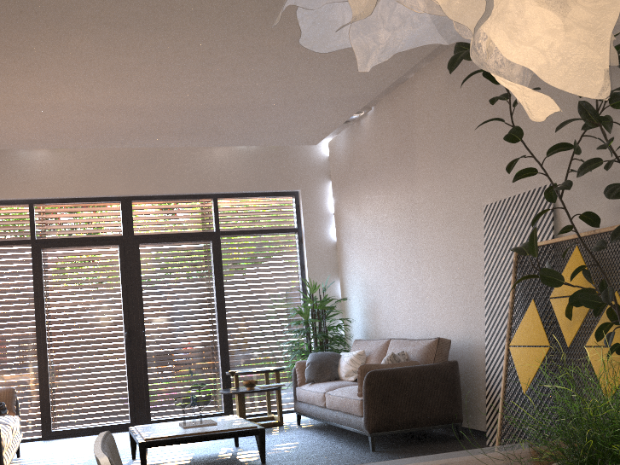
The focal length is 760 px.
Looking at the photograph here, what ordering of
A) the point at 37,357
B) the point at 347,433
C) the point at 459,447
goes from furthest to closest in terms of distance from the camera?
the point at 37,357 > the point at 347,433 > the point at 459,447

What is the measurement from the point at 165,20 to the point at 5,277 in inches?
186

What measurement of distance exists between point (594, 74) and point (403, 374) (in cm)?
547

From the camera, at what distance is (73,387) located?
900cm

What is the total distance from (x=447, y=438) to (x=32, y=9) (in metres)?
4.90

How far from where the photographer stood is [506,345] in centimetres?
590

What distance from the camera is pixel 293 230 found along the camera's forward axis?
1008 cm

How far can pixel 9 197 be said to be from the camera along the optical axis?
29.3 ft

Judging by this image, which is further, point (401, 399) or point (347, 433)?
point (347, 433)

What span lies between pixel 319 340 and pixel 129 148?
3.37 metres

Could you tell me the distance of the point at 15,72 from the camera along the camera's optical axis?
631cm

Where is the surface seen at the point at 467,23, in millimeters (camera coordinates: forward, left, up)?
(1250, -253, 335)

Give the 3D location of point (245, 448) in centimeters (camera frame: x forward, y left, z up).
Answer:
(705, 61, -205)

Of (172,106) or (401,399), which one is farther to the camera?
(172,106)

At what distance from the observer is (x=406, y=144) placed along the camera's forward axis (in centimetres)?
801

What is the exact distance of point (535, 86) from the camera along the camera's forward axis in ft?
19.3

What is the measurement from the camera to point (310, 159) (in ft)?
33.4

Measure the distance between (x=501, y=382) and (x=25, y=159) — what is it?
6.14 meters

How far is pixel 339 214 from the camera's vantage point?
9.96m

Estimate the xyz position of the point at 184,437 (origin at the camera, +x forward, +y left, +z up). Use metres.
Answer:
(6.01, 1.02, -1.66)

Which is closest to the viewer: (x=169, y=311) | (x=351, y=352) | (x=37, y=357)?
(x=351, y=352)

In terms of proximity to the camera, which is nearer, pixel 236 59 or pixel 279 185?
pixel 236 59

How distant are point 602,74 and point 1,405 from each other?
23.0 ft
